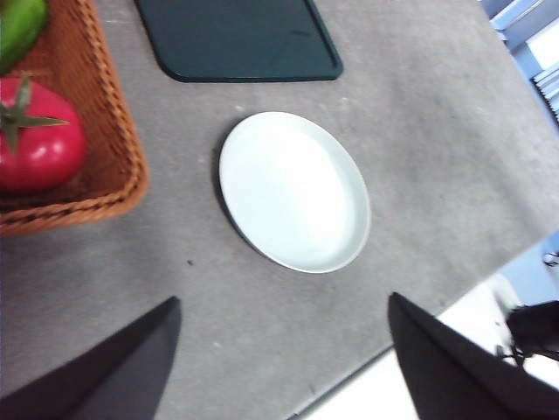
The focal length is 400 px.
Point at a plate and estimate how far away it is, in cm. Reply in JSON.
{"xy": [294, 189], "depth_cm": 44.0}
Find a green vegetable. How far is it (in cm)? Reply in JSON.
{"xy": [17, 26], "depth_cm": 30.8}
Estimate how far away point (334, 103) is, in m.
0.539
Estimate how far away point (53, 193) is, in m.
0.306
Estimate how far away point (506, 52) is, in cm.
93.9
